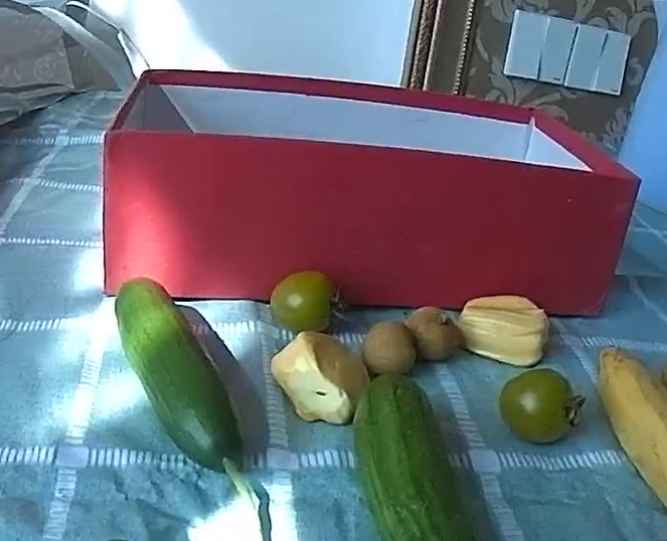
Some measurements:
Estimate the camera's range to the spot at x=392, y=112. (in inches) Leave out the unit.
22.3
Estimate the true distance between the spot at x=392, y=112 and the spot at x=32, y=509. (in inches) Leave out the unit.
15.9
How far does the spot at x=344, y=424 sit from the spot at x=560, y=36 (inches)? Leave out the unit.
30.2
Please tell me the depth of the spot at x=560, y=36 as seen from the camera. (in inches) Leave out the unit.
36.7
For this image, determine the depth of the spot at x=344, y=424. (in inches) Leave out the unit.
13.1
Would the spot at x=168, y=382 be farther from the viewpoint than the spot at x=615, y=176?
no
